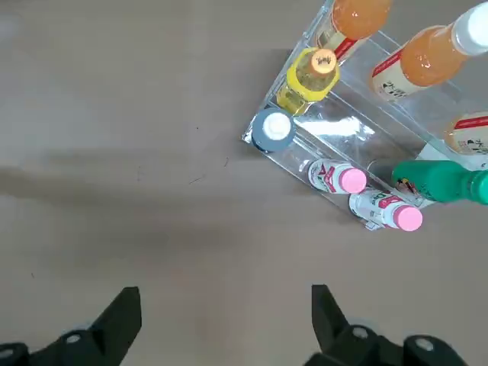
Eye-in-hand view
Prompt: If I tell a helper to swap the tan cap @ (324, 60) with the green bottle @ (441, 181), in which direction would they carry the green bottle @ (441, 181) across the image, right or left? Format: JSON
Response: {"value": "left"}

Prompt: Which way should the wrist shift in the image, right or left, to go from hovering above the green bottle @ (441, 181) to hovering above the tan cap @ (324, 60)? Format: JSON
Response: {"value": "left"}

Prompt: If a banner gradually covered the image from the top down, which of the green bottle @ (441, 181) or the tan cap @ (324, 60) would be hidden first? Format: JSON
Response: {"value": "the tan cap"}

